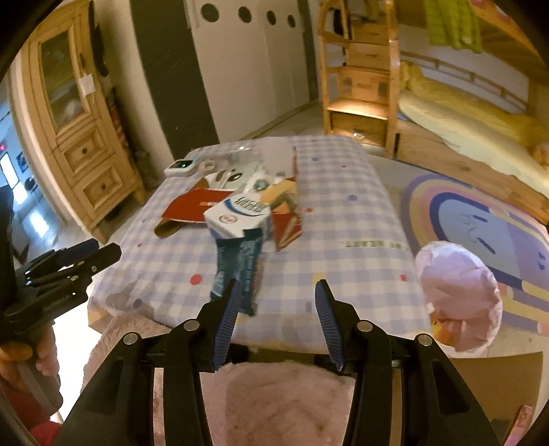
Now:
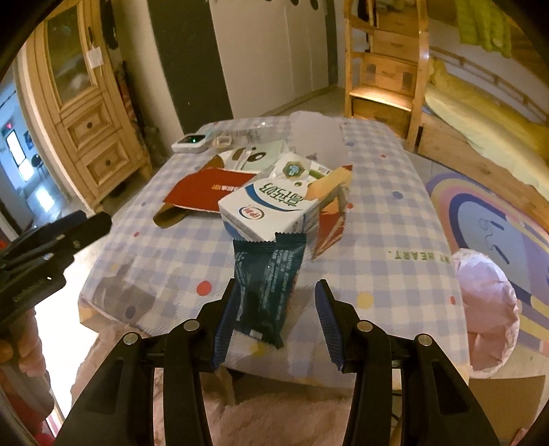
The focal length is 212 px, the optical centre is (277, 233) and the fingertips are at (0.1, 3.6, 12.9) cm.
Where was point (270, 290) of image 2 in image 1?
[241, 270]
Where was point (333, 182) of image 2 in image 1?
[278, 190]
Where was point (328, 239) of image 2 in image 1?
[286, 235]
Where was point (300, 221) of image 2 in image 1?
[264, 223]
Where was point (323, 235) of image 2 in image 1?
[279, 231]
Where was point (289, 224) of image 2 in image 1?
[255, 225]
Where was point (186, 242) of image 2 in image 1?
[181, 247]
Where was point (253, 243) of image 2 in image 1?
[229, 240]
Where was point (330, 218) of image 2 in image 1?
[282, 217]
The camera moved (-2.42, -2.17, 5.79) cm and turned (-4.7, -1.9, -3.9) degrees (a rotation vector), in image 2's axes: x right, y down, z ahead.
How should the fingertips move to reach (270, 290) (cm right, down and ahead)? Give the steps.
In image 1: (241, 270)
Lens distortion: small
Corrected for the turn = (241, 270) rotated by (4.7, 1.9, 3.9) degrees = (247, 250)
Disparity in y = 250 − 290 = -40 px
Pixels from centre = 250 − 233 = 17 px
Depth = (focal length × move down − pixels from centre × move ahead) / disparity = (212 × (-2.17) − 17 × 5.79) / (-40) = (-460.04 − 98.43) / (-40) = -558.47 / (-40) = 14.0 cm
Right of the camera = (x − centre x) × depth / focal length = (270 − 277) × 14.0 / 212 = -0.5 cm
Down from the camera = (y − centre y) × depth / focal length = (290 − 233) × 14.0 / 212 = 3.8 cm
Offset = (right, down, depth) − fingertips = (-0.5, 3.8, 14.0) − (0.1, 3.6, 12.9) = (-0.6, 0.2, 1.1) cm
Would the fingertips close on that exact spot? maybe
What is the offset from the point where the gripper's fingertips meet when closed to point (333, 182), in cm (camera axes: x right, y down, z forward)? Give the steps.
In image 1: (278, 190)
Lens distortion: small
Corrected for the turn = (278, 190) rotated by (4.7, 1.9, 3.9) degrees = (289, 172)
Disparity in x = 289 − 333 = -44 px
Pixels from centre = 289 − 277 = 12 px
Depth = (focal length × move right − pixels from centre × move ahead) / disparity = (212 × (-2.42) − 12 × 5.79) / (-44) = (-513.04 − 69.48) / (-44) = -582.52 / (-44) = 13.2 cm
Right of the camera ≈ 3.6 cm
Down from the camera ≈ -3.4 cm
Offset = (right, down, depth) − fingertips = (3.6, -3.4, 13.2) − (0.1, 3.6, 12.9) = (3.5, -7.0, 0.3) cm
Would the fingertips close on that exact spot? no
